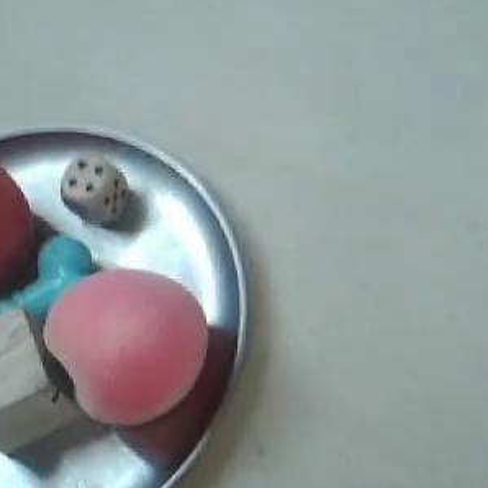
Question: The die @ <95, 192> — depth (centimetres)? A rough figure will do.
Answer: 45 cm

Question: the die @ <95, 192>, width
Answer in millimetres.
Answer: 40 mm

